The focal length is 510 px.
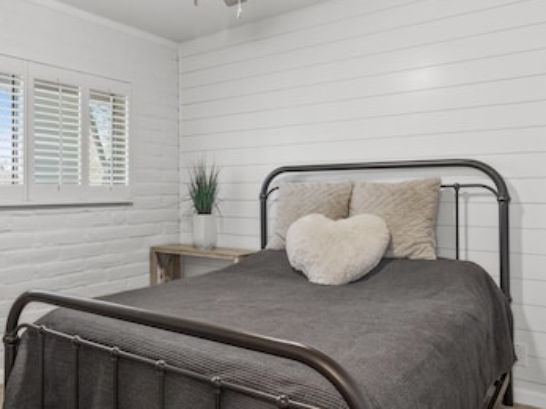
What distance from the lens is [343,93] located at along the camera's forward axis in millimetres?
3523

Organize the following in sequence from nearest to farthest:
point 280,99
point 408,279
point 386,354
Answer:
point 386,354 → point 408,279 → point 280,99

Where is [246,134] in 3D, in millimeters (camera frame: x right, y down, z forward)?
(-219, -533, 3936)

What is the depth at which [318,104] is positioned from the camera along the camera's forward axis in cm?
362

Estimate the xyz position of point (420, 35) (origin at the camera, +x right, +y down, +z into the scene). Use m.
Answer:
(0.86, -1.01, 3.27)

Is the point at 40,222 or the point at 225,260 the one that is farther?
the point at 225,260

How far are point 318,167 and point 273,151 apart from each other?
0.44 metres

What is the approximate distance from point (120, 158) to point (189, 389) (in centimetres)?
260

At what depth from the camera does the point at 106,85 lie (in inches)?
141

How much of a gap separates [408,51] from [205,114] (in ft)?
5.28

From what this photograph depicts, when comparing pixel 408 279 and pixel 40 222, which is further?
pixel 40 222

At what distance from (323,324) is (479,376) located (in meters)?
0.63

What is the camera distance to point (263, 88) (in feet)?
12.6

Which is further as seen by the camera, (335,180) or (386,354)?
(335,180)

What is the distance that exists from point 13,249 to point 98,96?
4.16 feet

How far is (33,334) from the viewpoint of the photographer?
1.83m

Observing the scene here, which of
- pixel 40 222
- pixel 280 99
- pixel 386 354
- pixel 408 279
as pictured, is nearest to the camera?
pixel 386 354

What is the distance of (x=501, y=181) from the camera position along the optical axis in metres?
2.95

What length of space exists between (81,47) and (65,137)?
658 millimetres

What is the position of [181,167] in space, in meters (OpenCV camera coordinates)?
(-0.78, -0.31, 4.28)

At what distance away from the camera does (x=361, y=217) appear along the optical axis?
2833 millimetres

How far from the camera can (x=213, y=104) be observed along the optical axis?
13.5 feet

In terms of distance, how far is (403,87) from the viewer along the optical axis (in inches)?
131
